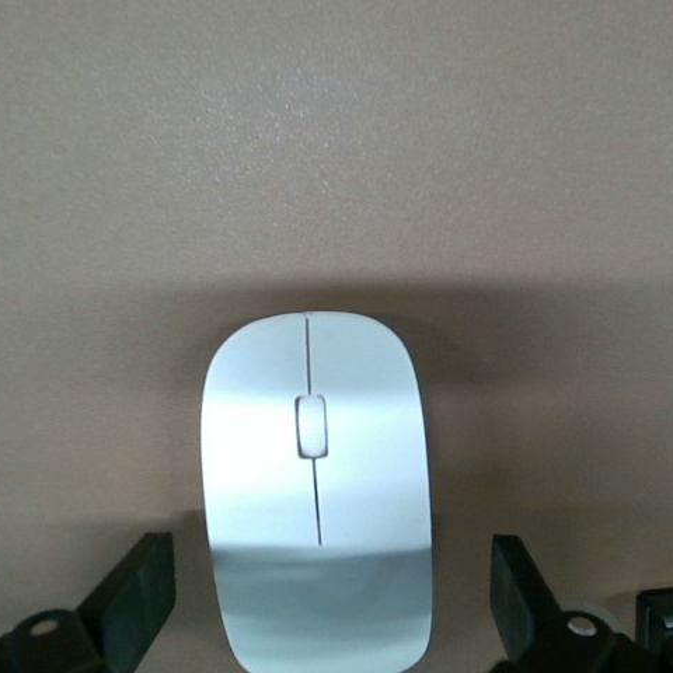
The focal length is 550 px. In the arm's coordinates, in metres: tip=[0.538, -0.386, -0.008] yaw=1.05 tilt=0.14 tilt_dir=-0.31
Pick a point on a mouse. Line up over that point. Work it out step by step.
Mouse: pixel (317, 505)
Where the gripper would land: (333, 548)
Offset right in the picture: about -0.003 m
Offset up in the picture: about 0.024 m
Picture right, in the arm's axes = (cos(yaw), sin(yaw)) = (cos(1.05), sin(1.05)) = (0.498, 0.867)
Picture up, in the arm's axes = (-sin(yaw), cos(yaw)) = (-0.867, 0.498)
Move = offset right * picture right + offset up * picture up = -0.003 * (0.498, 0.867) + 0.024 * (-0.867, 0.498) = (-0.022, 0.009) m
Goal = tip + move = (0.538, -0.386) + (-0.022, 0.009) = (0.516, -0.377) m
Distance to move = sqrt((-0.022)^2 + 0.009^2) = 0.024 m
Lined up before moving (within 0.02 m)? 0.024 >= 0.02, so no
